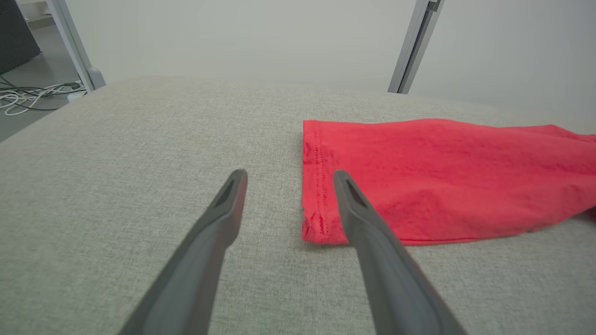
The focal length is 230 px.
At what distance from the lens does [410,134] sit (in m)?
0.22

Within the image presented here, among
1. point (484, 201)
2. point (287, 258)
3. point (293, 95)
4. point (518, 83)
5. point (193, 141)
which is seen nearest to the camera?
point (287, 258)

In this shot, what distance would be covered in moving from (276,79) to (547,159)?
64.4 cm

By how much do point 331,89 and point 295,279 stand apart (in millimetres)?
322

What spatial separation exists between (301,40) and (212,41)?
0.872 ft

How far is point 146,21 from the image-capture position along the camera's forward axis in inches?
25.66

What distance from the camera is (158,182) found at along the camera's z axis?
198mm

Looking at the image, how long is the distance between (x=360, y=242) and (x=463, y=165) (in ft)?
0.62

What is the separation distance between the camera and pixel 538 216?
164 mm

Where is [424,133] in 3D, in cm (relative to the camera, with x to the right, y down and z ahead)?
(12.4, -2.6, 22.0)

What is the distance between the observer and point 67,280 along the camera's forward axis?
13.5cm

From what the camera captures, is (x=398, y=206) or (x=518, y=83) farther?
(x=518, y=83)

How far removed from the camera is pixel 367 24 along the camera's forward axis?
59.5cm

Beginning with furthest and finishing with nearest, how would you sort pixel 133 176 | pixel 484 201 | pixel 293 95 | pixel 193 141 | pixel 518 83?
1. pixel 518 83
2. pixel 293 95
3. pixel 193 141
4. pixel 133 176
5. pixel 484 201

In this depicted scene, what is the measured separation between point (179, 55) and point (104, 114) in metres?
0.51

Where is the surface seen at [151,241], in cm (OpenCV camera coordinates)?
(-10.3, 5.7, 15.7)

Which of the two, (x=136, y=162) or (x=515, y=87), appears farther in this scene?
(x=515, y=87)

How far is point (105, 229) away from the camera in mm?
162

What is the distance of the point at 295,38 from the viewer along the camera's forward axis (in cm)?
63.6

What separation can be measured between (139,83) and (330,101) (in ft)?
1.08

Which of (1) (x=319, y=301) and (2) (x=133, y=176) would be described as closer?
(1) (x=319, y=301)

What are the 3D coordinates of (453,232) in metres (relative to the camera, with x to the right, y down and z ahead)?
(0.116, 0.054, 0.166)

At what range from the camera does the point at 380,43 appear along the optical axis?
61.9 centimetres
